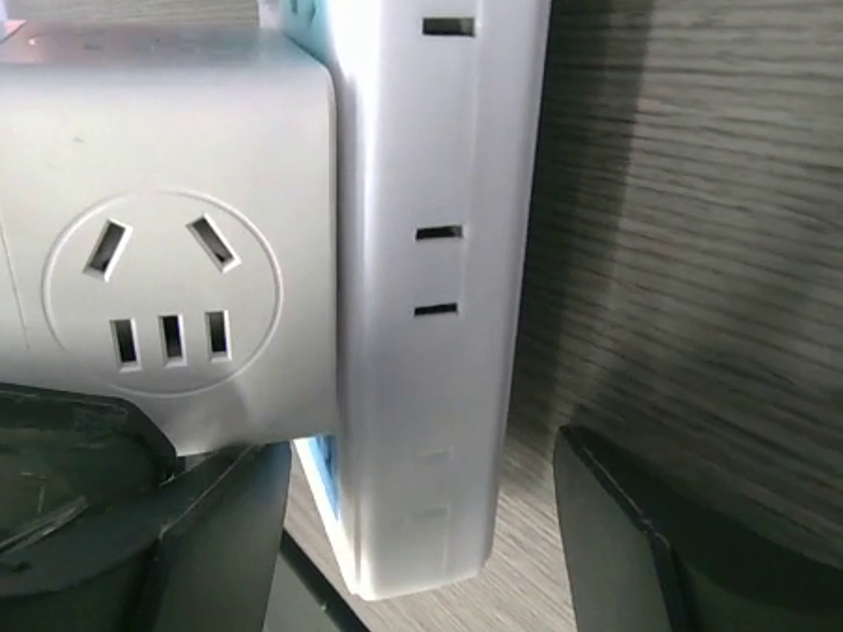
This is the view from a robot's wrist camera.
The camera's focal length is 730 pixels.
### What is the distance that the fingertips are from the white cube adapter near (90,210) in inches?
Approximately 3.1 inches.

